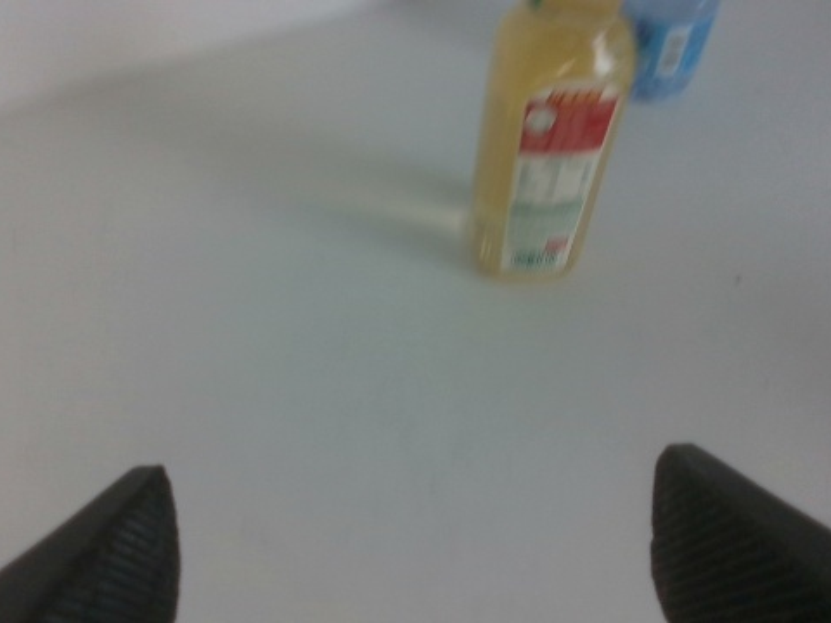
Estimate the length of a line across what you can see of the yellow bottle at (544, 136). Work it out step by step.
Real size ≈ 5.9 cm
Edges: (484, 126), (609, 147)
Size in pixels = sqrt((609 - 484)^2 + (147 - 126)^2) = 127 px
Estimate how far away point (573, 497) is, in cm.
35.5
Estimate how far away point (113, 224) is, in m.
0.465
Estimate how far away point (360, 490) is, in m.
0.357
